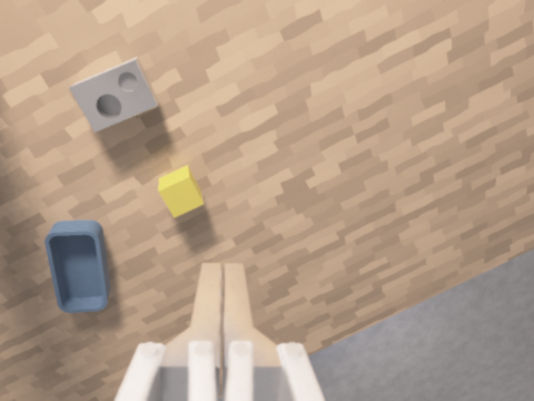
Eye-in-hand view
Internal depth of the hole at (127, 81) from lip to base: 0.4 centimeters
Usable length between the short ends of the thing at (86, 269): 10.7 centimeters
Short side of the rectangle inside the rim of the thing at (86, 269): 4.9 centimeters
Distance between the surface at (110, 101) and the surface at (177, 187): 10.9 centimeters
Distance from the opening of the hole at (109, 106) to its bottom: 1.9 centimeters
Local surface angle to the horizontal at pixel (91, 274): 0 degrees
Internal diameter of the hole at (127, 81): 1.8 centimeters
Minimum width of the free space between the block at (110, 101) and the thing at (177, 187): 7.9 centimeters
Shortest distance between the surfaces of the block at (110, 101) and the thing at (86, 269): 11.5 centimeters
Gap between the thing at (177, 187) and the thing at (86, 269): 8.9 centimeters
